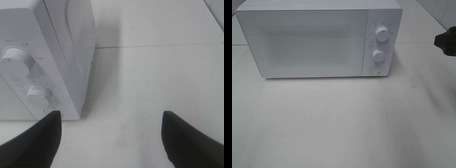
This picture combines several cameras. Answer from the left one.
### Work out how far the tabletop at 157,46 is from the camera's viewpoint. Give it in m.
0.531

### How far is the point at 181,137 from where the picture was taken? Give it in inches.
3.7

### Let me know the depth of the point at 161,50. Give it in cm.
51.2

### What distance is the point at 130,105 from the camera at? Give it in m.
0.392

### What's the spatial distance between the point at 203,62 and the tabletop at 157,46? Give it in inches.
5.3

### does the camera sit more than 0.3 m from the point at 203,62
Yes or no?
yes

